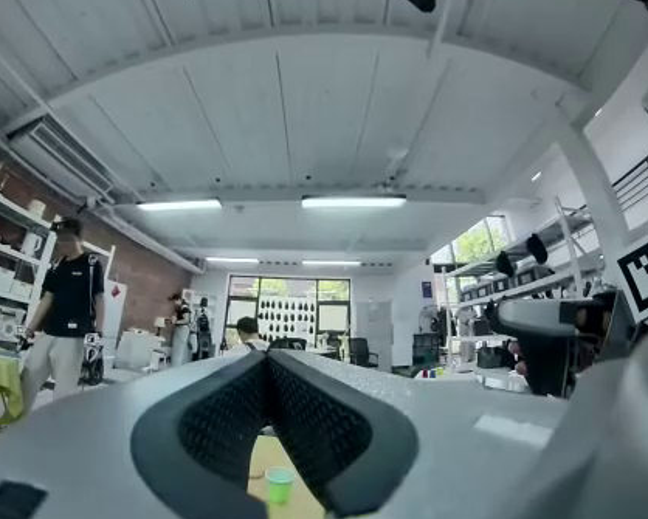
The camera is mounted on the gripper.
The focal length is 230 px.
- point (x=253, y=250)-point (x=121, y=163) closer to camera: point (x=121, y=163)
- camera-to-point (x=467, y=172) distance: 2.8 m
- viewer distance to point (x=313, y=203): 2.7 m
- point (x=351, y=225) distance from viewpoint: 4.2 m
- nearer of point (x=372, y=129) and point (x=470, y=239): point (x=372, y=129)
